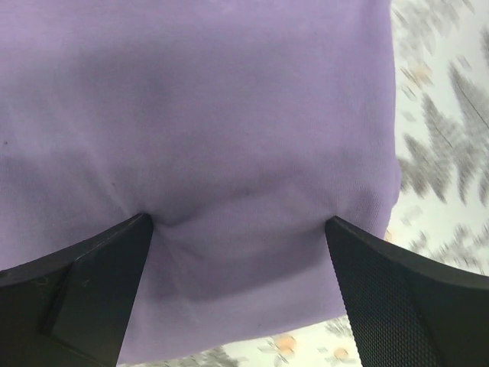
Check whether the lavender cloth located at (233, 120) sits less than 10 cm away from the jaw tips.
Yes

